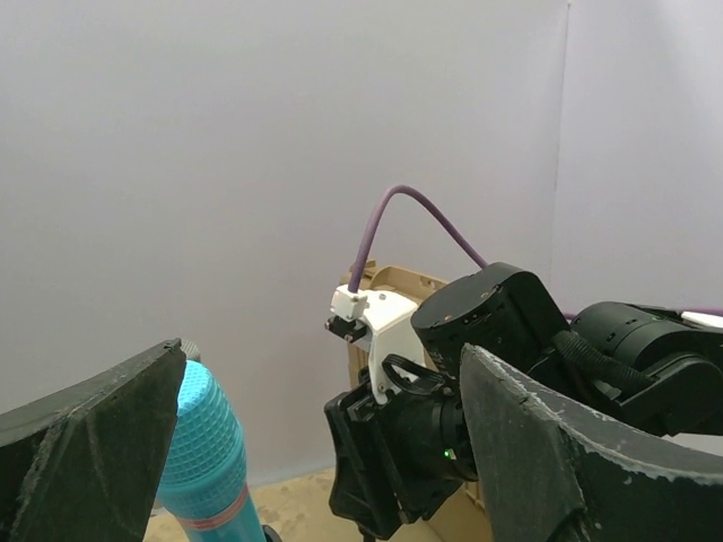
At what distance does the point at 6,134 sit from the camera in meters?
0.629

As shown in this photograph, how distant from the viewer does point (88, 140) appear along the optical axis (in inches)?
26.52

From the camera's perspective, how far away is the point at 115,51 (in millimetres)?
670

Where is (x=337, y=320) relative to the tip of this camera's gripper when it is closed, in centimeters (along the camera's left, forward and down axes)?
(0.5, 18.8, 0.8)

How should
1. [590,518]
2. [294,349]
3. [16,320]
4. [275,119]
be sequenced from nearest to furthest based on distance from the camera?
[590,518]
[16,320]
[275,119]
[294,349]

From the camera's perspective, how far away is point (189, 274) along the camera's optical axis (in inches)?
30.23

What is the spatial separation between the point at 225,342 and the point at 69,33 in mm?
503

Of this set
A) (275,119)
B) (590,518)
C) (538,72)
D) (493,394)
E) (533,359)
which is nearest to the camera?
(590,518)

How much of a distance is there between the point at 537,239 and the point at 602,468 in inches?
43.68

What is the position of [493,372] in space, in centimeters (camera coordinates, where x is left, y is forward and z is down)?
(-3.2, 11.8, 2.4)

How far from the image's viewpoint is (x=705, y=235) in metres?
0.849

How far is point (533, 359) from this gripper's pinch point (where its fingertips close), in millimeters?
150

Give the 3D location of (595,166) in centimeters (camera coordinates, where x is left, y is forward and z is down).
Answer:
(-49.0, 102.6, -21.9)

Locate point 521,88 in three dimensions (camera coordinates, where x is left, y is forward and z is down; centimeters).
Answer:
(-33.0, 101.1, -37.7)

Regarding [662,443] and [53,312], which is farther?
[53,312]

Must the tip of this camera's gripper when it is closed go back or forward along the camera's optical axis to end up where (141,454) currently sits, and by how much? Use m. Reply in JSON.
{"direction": "back", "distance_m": 0.034}

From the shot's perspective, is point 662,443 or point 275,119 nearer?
point 662,443

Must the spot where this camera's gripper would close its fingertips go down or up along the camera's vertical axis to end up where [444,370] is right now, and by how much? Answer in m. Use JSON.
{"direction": "down", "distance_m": 0.028}

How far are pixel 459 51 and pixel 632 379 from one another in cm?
83.4

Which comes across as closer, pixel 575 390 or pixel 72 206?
pixel 575 390

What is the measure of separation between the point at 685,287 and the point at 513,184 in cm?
37.5

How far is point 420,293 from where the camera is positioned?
608 millimetres

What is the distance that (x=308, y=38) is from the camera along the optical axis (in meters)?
0.792

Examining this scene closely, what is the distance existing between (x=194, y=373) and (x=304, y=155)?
67.1 centimetres

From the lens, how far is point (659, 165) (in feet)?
2.984

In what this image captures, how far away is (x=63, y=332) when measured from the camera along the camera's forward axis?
0.701m

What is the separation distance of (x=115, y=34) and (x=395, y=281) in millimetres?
522
